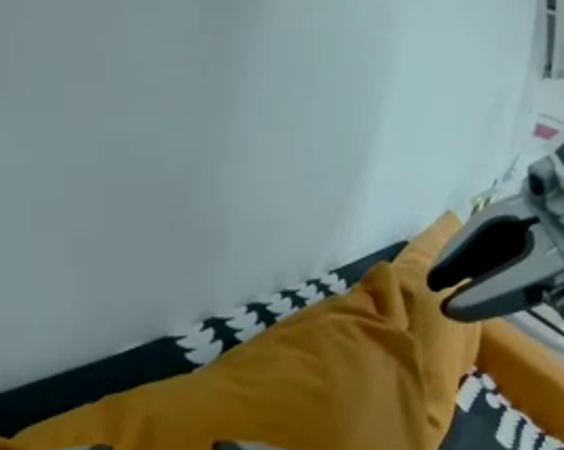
> Tell which is farther away: the point at <265, 303> or the white wall seen at <17, 77>. Answer not visible if you can't see it.
The point at <265, 303> lies farther out.
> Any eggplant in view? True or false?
false
> What's the depth to the point at <290, 267>?
Approximately 43.6 cm.
